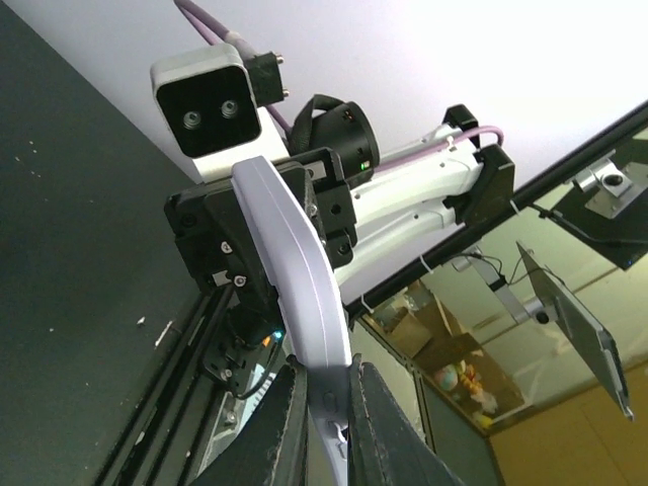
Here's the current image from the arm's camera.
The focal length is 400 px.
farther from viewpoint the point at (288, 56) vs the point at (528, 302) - the point at (528, 302)
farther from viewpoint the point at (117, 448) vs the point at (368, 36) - the point at (368, 36)
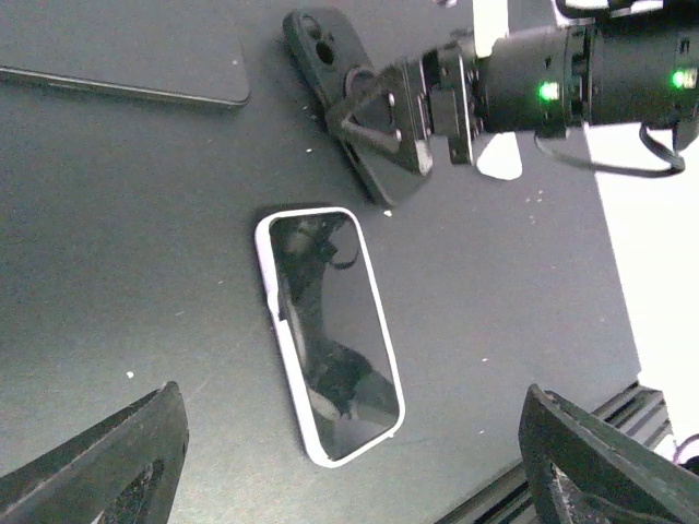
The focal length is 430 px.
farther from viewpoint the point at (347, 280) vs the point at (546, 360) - the point at (546, 360)
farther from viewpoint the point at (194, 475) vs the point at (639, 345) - the point at (639, 345)
